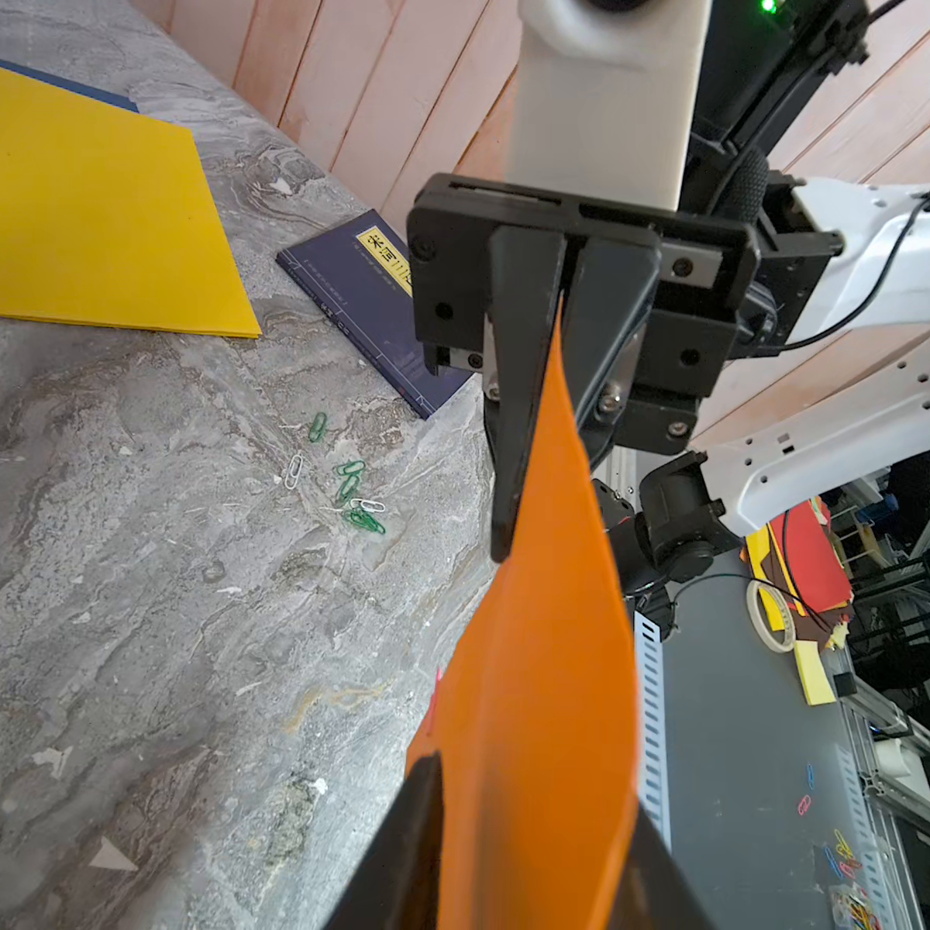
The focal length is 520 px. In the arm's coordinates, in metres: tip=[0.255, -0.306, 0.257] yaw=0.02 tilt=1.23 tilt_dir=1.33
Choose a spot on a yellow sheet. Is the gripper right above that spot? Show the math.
Yellow sheet: pixel (101, 240)
Where the gripper would land: (221, 865)
Error right in the image: about -0.185 m
Error up in the image: about 0.321 m
Image right, in the arm's axes = (cos(yaw), sin(yaw)) = (cos(0.02), sin(0.02)) = (1.000, 0.020)
Image up, in the arm's axes = (-sin(yaw), cos(yaw)) = (-0.020, 1.000)
Move = error right * image right + error up * image up = -0.185 * (1.000, 0.020) + 0.321 * (-0.020, 1.000) = (-0.191, 0.317) m
Target = tip + move = (0.255, -0.306) + (-0.191, 0.317) = (0.064, 0.011) m
Distance to move = sqrt((-0.191)^2 + 0.317^2) = 0.370 m
Lined up (within 0.02 m)? 0.370 >= 0.02, so no
